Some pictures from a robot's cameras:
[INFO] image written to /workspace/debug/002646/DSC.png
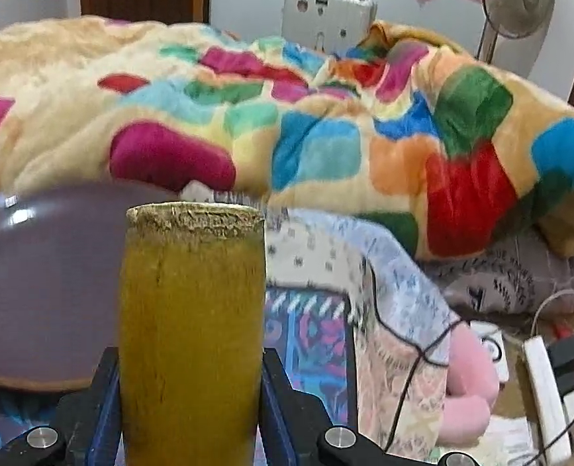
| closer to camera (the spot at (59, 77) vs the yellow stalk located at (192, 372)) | The yellow stalk located at (192, 372). |
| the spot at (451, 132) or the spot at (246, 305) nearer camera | The spot at (246, 305). |
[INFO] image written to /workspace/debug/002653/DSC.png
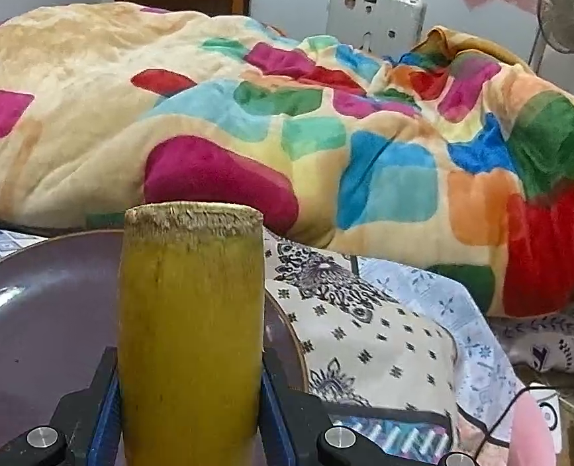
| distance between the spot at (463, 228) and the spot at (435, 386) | 255 mm. |
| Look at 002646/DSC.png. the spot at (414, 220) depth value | 500 mm. |
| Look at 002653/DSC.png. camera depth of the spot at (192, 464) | 84 mm. |
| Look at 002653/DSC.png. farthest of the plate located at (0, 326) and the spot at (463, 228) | The spot at (463, 228). |
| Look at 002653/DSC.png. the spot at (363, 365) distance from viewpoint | 203 mm. |
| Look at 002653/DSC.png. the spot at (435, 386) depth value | 203 mm. |
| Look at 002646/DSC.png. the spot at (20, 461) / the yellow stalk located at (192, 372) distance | 42 mm. |
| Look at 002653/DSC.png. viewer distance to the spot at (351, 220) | 437 mm. |
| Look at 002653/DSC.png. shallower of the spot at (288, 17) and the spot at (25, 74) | The spot at (25, 74). |
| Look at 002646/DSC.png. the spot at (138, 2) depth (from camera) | 2236 mm. |
